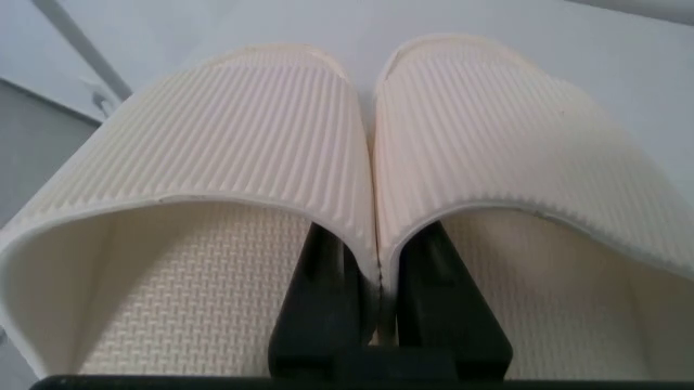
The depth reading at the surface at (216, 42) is 11 inches.
